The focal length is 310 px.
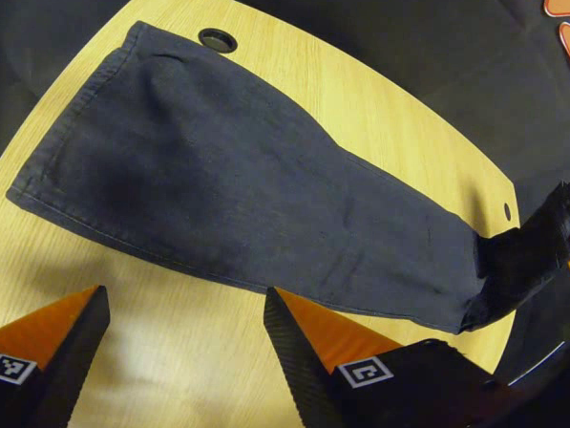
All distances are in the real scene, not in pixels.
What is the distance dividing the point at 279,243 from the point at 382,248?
0.126 metres

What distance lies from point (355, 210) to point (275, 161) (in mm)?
101

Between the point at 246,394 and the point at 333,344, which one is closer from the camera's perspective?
the point at 333,344

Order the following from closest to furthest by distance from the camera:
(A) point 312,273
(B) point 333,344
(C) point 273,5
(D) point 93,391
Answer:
1. (B) point 333,344
2. (D) point 93,391
3. (A) point 312,273
4. (C) point 273,5

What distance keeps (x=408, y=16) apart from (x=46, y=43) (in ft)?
2.289

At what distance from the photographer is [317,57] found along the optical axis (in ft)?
1.295

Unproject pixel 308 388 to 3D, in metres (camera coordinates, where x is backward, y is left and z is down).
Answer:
(-0.092, -0.014, 0.069)

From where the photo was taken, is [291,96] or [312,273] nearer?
[312,273]

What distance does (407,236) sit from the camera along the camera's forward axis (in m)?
0.340

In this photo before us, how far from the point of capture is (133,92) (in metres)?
0.206

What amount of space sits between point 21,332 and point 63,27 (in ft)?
2.078

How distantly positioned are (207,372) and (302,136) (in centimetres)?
25.0

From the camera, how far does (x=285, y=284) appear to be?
0.243 metres

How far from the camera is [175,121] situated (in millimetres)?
224

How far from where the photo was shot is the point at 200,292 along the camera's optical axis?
0.659 feet

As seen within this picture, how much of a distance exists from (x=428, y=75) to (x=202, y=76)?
0.473 metres

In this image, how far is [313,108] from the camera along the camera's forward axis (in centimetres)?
34.0

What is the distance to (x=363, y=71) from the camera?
0.453 m

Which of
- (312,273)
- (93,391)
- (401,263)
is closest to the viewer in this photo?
(93,391)

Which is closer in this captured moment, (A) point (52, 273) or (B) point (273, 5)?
(A) point (52, 273)

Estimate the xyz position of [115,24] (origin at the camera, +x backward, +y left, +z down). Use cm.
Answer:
(-21.9, 16.1, -22.2)

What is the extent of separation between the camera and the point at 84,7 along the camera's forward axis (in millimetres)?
347

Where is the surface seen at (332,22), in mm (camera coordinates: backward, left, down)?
(-426, -111, -354)
